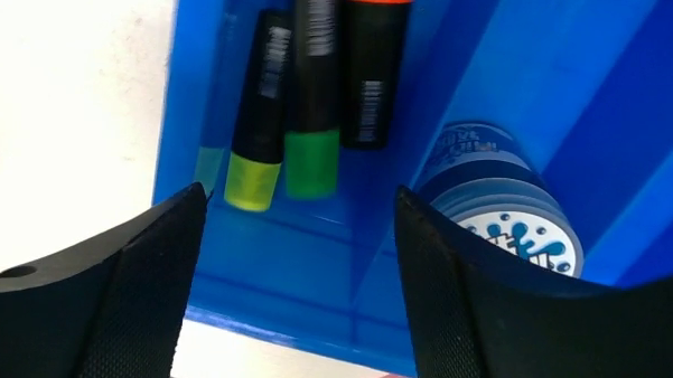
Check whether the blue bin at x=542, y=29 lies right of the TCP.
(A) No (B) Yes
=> (B) Yes
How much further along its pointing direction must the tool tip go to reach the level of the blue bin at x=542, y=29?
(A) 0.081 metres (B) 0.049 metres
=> (A) 0.081 metres
